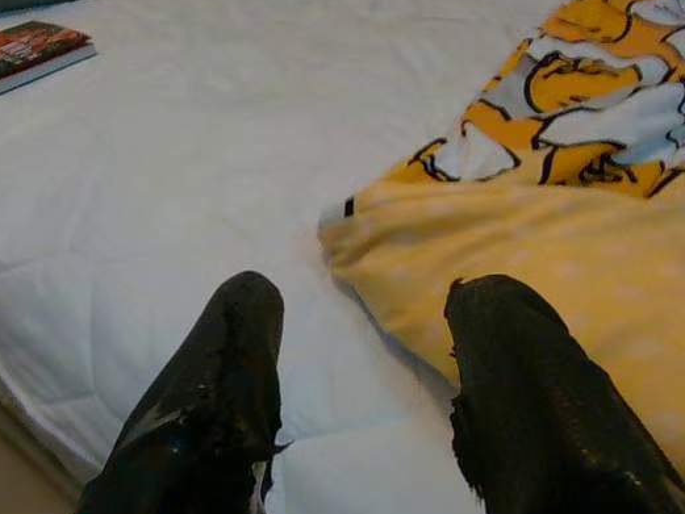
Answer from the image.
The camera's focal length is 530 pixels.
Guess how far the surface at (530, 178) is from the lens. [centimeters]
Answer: 37 cm, roughly.
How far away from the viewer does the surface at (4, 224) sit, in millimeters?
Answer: The depth is 416 mm.
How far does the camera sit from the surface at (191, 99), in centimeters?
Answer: I'd say 54 cm.
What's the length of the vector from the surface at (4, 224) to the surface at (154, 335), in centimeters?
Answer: My estimate is 19 cm.
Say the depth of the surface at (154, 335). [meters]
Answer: Estimated at 0.34 m.
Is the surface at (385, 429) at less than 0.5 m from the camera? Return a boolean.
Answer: True
